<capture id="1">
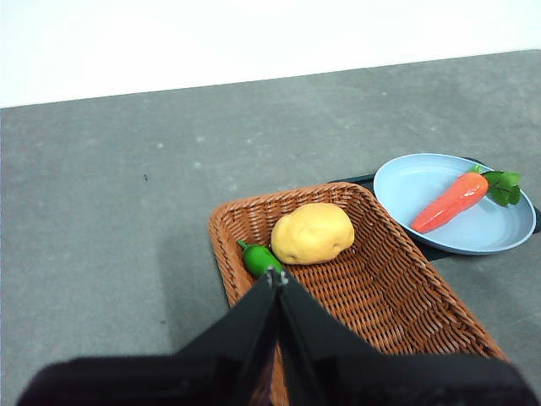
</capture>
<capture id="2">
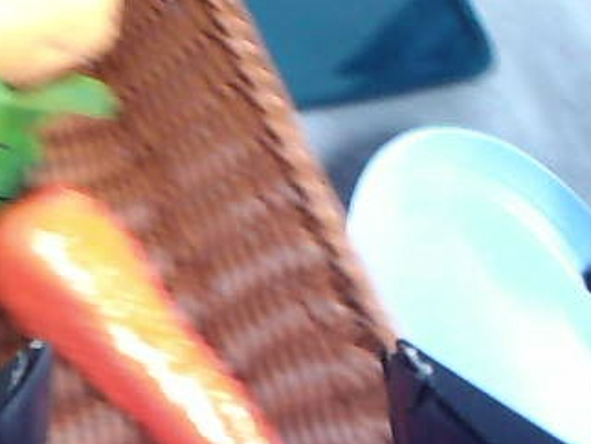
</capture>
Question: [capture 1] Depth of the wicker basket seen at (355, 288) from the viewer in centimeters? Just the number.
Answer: 40.8

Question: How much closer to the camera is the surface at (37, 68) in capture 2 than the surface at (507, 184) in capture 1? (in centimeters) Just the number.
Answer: 25.1

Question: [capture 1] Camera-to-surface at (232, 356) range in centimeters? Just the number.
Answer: 7.7

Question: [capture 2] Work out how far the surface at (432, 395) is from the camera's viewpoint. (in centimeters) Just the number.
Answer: 9.8

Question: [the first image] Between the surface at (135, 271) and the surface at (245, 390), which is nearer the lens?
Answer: surface at (245, 390)

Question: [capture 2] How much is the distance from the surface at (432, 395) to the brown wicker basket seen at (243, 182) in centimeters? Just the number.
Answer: 19.4

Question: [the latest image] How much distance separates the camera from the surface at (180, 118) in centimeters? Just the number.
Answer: 29.6

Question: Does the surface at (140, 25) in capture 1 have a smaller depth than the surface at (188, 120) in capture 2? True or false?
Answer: false

